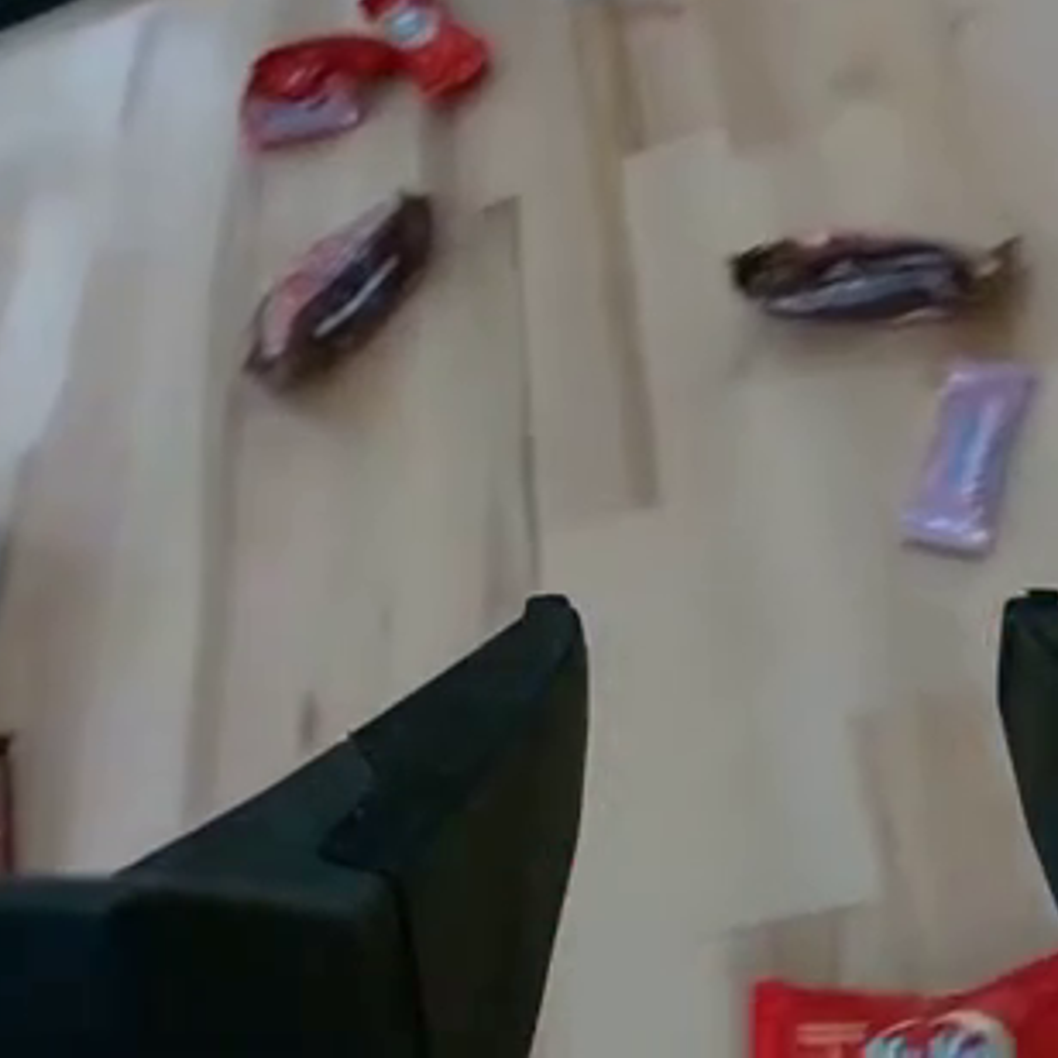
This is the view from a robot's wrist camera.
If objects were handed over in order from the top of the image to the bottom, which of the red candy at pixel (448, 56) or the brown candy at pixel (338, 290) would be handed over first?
the red candy
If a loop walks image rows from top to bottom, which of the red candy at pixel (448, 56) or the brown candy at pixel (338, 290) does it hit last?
the brown candy
